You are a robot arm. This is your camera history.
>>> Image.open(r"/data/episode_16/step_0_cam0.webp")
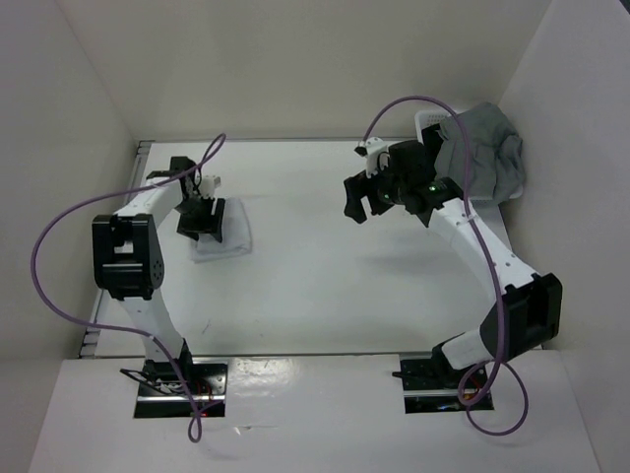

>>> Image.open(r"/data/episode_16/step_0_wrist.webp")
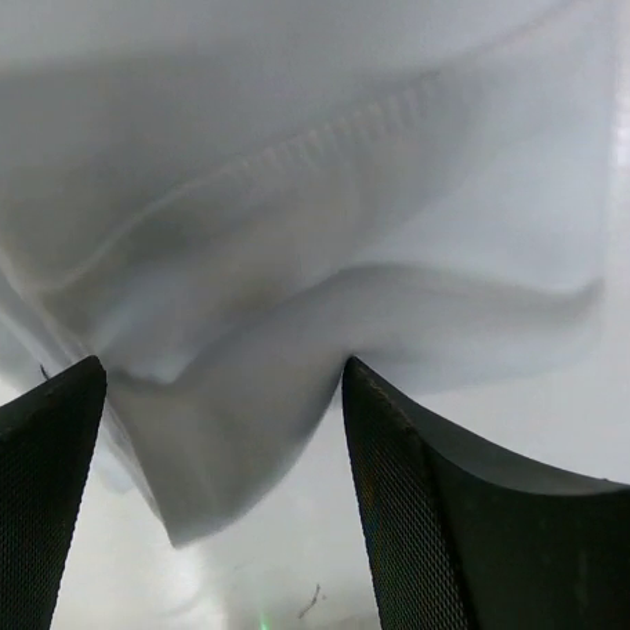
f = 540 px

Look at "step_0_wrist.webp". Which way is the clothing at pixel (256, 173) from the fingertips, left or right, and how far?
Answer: My estimate is 9 mm right.
